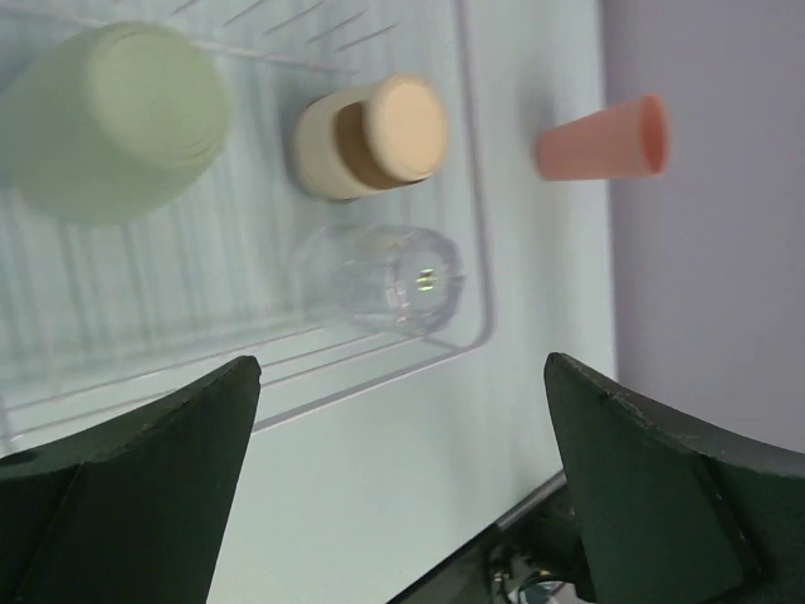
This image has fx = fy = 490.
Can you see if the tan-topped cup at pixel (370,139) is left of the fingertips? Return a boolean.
True
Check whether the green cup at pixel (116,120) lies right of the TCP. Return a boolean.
False
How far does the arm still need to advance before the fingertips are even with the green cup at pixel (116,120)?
About 3.0 in.
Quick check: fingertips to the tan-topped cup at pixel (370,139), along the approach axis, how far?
About 7.0 in.
